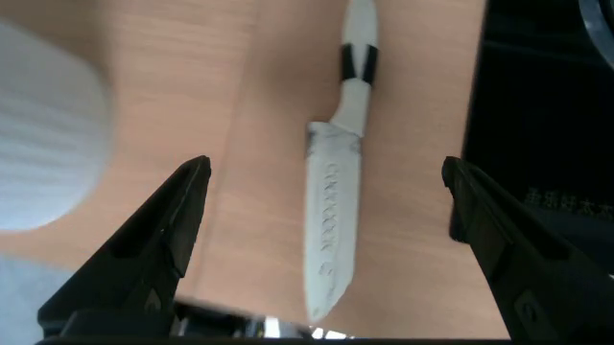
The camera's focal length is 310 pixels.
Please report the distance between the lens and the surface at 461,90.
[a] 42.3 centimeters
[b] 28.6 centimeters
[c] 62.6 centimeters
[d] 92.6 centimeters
b
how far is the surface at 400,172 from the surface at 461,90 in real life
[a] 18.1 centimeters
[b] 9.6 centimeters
b
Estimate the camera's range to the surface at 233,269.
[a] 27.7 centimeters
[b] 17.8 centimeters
a
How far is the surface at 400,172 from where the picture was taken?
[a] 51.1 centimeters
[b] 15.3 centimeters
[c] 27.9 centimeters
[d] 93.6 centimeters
c
